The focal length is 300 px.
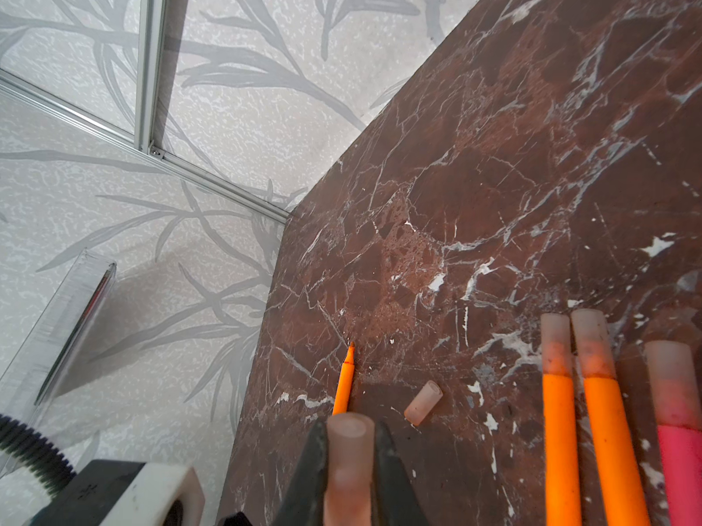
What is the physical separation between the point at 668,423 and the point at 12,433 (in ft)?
0.939

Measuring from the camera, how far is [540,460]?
180mm

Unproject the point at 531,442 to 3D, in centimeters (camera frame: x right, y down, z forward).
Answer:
(11.3, 10.6, 18.8)

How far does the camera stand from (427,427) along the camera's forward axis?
25.1 cm

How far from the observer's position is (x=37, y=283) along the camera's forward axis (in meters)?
0.567

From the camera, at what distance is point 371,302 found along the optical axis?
380mm

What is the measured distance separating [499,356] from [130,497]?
22.4cm

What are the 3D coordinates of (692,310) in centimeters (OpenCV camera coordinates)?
(17.0, 2.2, 15.1)

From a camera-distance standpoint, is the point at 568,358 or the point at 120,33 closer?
the point at 568,358

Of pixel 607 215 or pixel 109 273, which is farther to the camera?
pixel 109 273

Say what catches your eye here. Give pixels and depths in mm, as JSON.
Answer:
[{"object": "loose cap", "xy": [422, 403], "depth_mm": 249}, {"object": "pinkish pen cap", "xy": [348, 465], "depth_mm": 80}, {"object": "uncapped orange pen", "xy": [343, 382], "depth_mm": 350}]

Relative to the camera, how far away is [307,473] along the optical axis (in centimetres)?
7.1

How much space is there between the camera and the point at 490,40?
35.7 cm

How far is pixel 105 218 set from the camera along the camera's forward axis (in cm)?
66.4

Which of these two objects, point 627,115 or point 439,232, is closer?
point 627,115

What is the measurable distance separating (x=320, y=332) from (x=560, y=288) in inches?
13.21

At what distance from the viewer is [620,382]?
163 millimetres

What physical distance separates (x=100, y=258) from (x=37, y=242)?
0.166 metres
